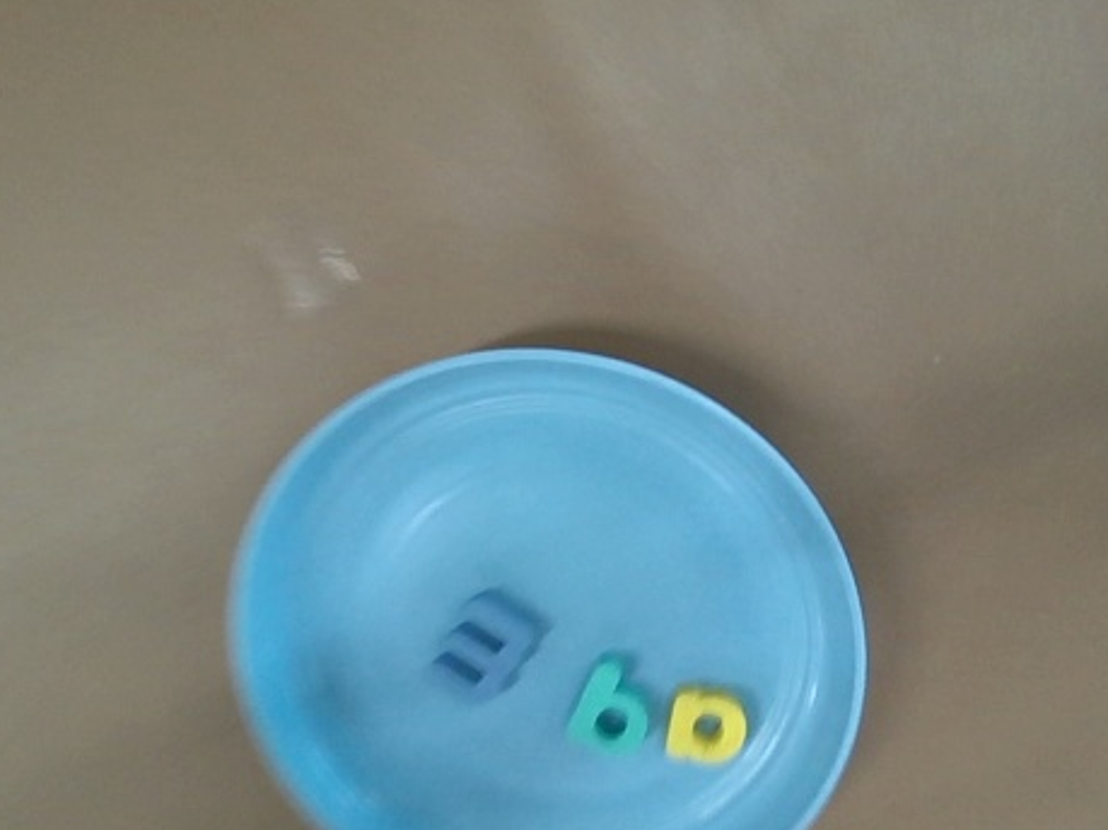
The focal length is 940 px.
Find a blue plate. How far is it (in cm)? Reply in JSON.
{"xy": [551, 626], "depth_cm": 30.7}
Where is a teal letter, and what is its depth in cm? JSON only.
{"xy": [609, 717], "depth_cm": 31.3}
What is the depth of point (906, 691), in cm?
30.0
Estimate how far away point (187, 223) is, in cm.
28.7
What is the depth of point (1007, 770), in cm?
30.4
